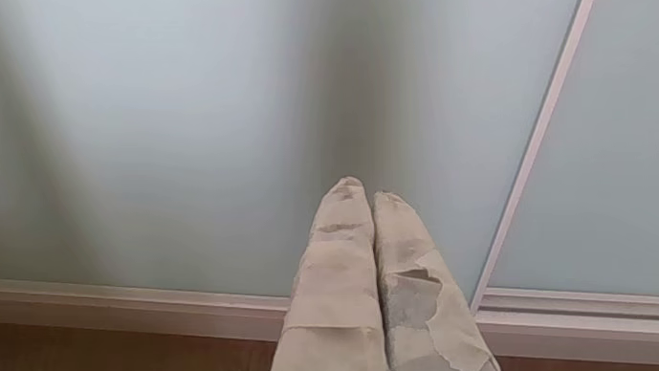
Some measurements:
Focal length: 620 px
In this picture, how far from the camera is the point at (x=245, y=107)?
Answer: Roughly 59.8 cm.
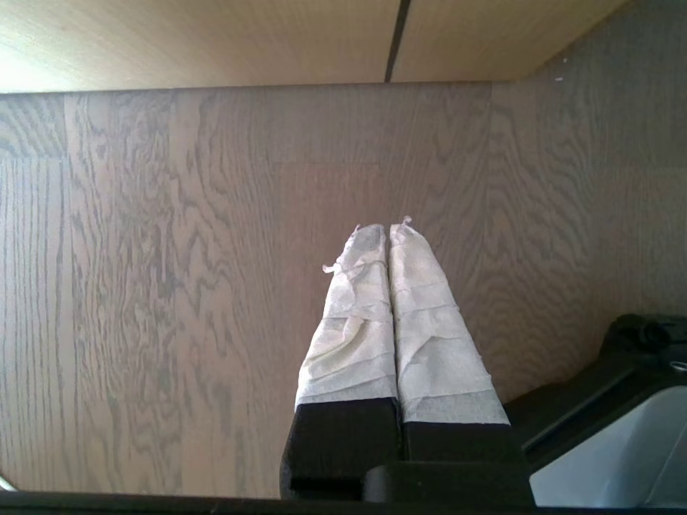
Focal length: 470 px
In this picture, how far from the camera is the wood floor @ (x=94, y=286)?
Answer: Roughly 57.5 cm.
